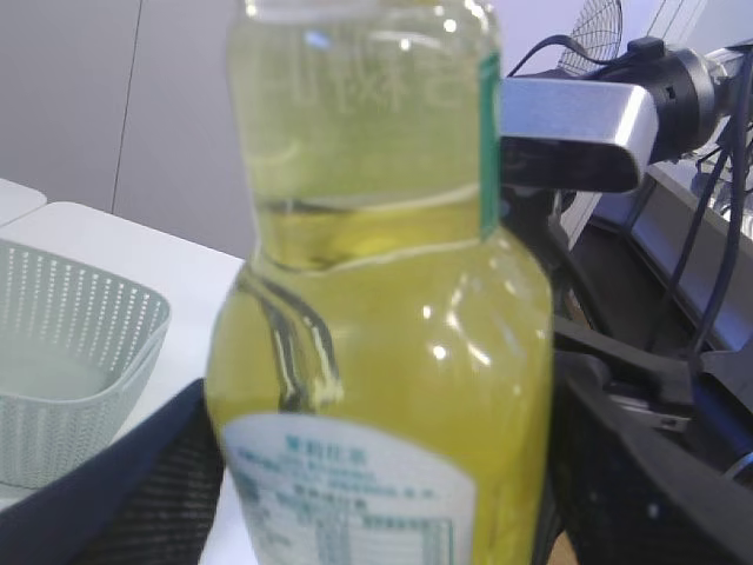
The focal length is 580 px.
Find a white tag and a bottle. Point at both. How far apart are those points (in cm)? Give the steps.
White tag: pixel (335, 491), depth ~ 8.8 cm
Bottle: pixel (380, 373), depth ~ 8.4 cm
Difference across the image ~ 1.9 cm
Depth difference = 8.8 - 8.4 = 0.4 cm
Straight-line distance = sqrt(difference across the image**2 + depth difference**2) = sqrt(1.9**2 + 0.4**2) = 1.9 cm
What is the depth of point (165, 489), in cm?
9.0
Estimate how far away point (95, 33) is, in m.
1.093
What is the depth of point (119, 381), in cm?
37.6
